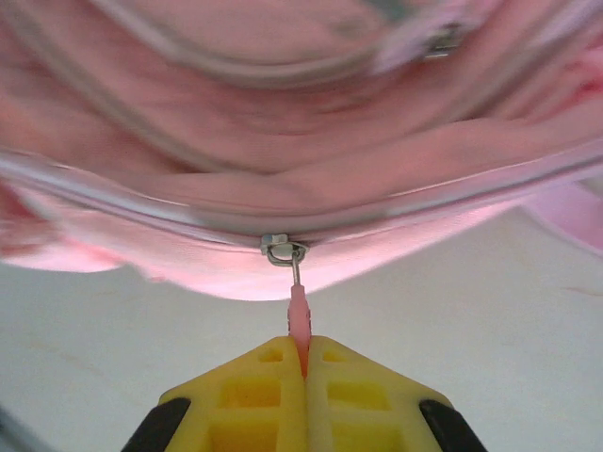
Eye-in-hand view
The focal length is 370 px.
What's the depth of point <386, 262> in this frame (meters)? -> Its depth is about 0.193 m.
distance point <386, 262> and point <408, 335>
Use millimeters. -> roughly 38 mm
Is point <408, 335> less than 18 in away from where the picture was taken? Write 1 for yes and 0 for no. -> 1
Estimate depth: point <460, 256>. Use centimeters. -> That's 18.4 cm.
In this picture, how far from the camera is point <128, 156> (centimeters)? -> Looks like 13.4 cm.
